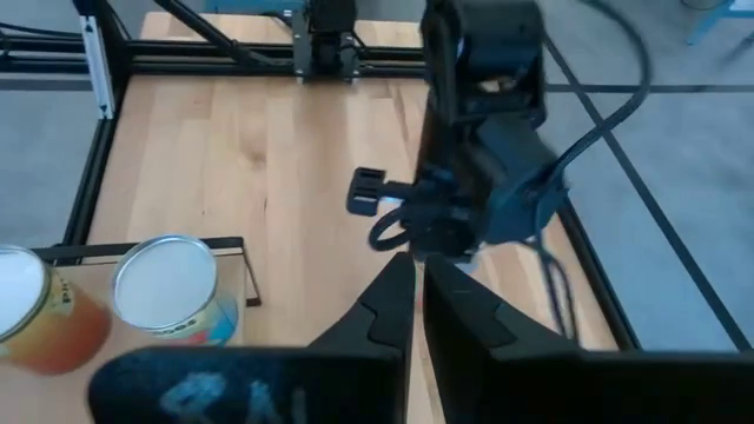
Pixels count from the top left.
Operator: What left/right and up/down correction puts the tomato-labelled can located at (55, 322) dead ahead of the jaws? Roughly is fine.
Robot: 0.23 m left and 0.11 m down
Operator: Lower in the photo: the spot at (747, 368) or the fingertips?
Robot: the spot at (747, 368)
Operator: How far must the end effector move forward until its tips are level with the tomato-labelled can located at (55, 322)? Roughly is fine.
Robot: 0.12 m
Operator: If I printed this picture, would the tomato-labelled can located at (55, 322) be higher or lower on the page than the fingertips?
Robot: lower
